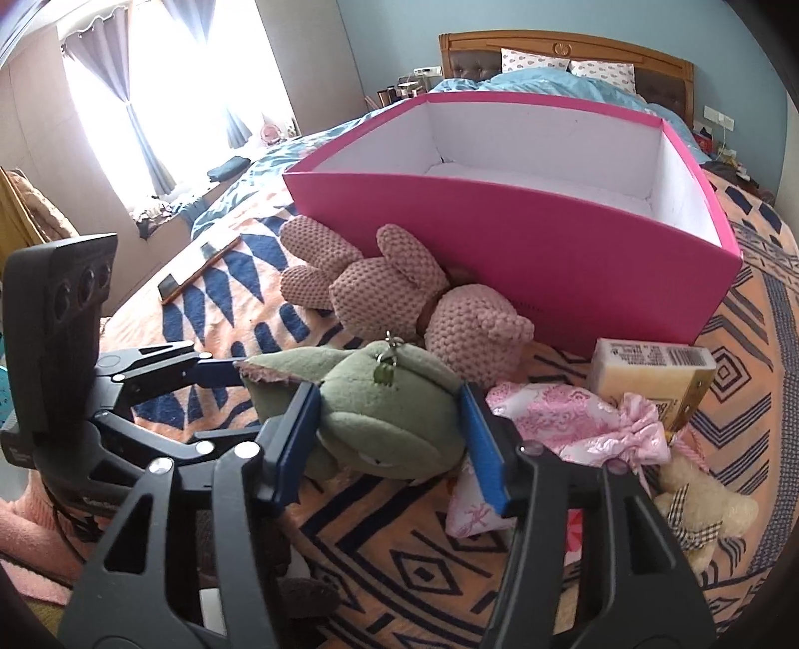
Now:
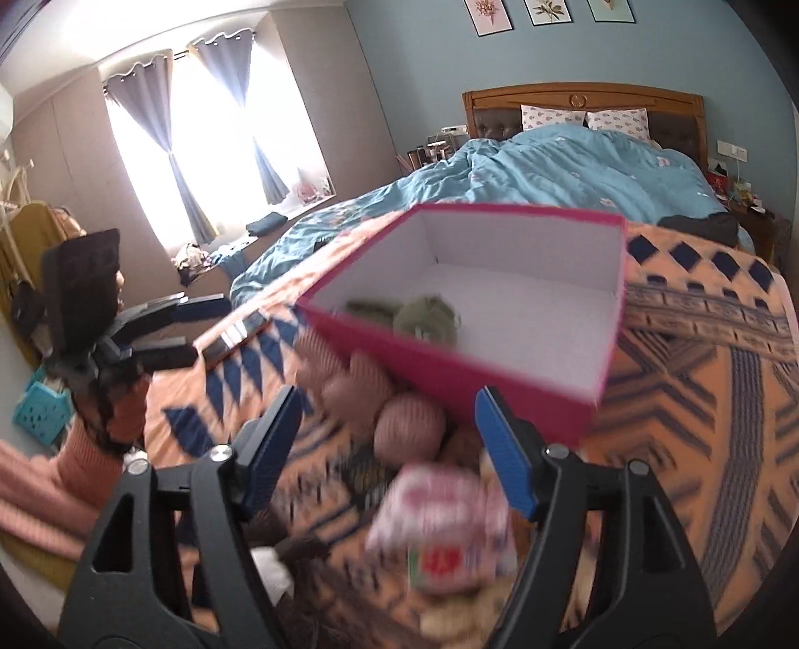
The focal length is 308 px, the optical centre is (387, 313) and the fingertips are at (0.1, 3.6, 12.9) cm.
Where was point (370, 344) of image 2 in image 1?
[400, 203]
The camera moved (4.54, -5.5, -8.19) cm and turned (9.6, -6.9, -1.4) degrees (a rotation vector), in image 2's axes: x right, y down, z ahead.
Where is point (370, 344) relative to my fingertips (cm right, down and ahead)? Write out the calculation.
In image 1: (400, 203)
Lens distortion: small
Corrected for the turn = (400, 203) rotated by (-9.6, 6.9, 1.4) degrees = (438, 258)
Disparity in y = 258 - 344 = -86 px
Pixels from centre = 258 - 313 = -55 px
Depth = (focal length * move down - pixels from centre * move ahead) / disparity = (308 * (-5.5) - (-55) * (-8.19)) / (-86) = (-1694 - 450.45) / (-86) = -2144.45 / (-86) = 24.9 cm
Right of the camera = (x - centre x) * depth / focal length = (370 - 387) * 24.9 / 308 = -1.4 cm
Down from the camera = (y - centre y) * depth / focal length = (344 - 313) * 24.9 / 308 = 2.5 cm
Offset = (right, down, depth) - fingertips = (-1.4, 2.5, 24.9) - (0.1, 3.6, 12.9) = (-1.5, -1.1, 12.0) cm
If I closed now, would that point be between the fingertips? no
